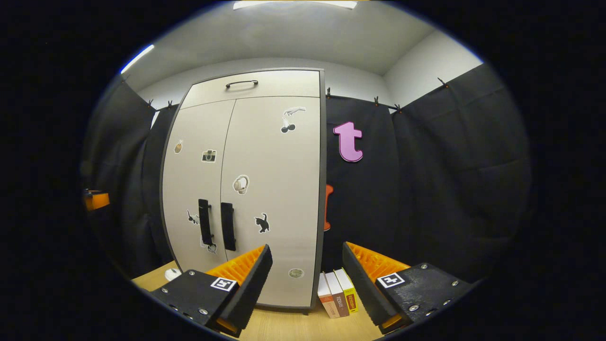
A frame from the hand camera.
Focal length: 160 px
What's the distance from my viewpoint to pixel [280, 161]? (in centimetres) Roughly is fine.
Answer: 37 centimetres
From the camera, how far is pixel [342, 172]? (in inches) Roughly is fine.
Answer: 34 inches
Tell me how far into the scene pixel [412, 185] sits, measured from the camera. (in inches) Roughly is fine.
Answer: 32 inches
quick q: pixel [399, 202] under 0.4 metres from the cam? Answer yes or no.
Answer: No
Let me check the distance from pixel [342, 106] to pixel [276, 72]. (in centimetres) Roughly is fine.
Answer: 69 centimetres
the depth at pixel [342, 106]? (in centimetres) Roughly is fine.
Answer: 98 centimetres
